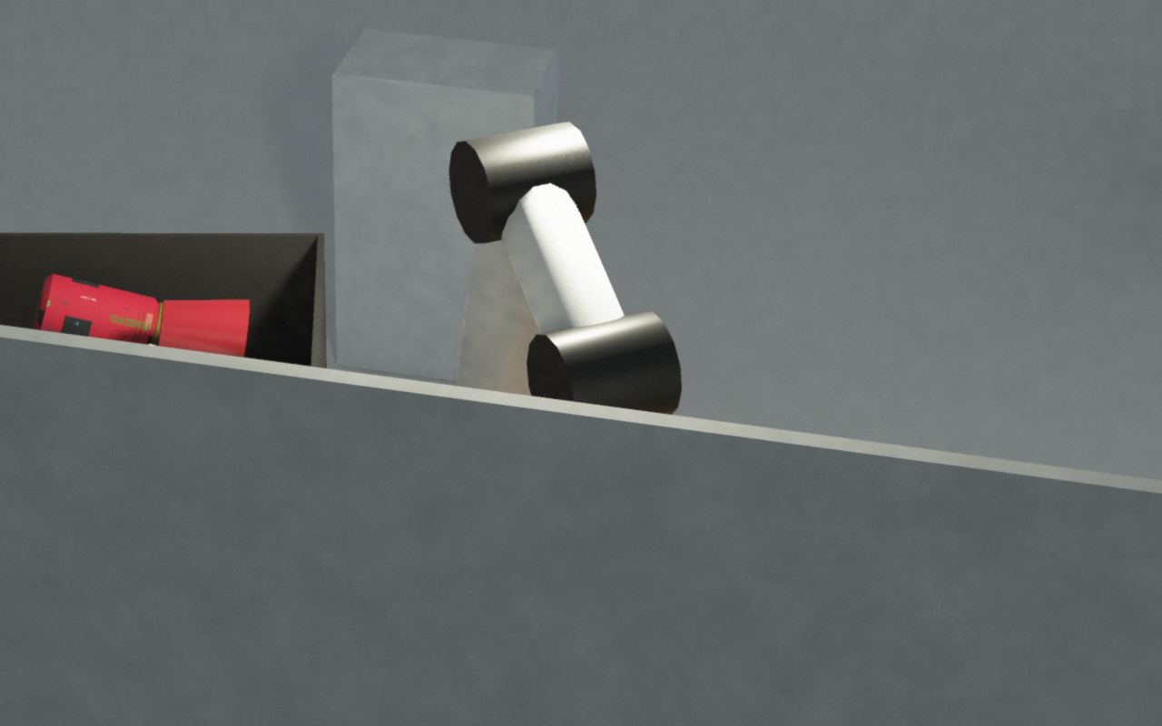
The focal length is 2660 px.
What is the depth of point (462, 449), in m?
2.299
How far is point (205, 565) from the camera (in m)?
2.419
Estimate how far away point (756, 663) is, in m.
2.349
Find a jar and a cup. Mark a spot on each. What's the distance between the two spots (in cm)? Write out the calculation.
Jar: pixel (97, 311), depth ≈ 306.1 cm
Cup: pixel (205, 326), depth ≈ 299.3 cm
Difference in the image plane ≈ 13.5 cm
Depth difference = 306.1 − 299.3 = 6.8 cm
Straight-line distance = √(difference in the image plane² + depth difference²) = √(13.5² + 6.8²) = 15.1 cm
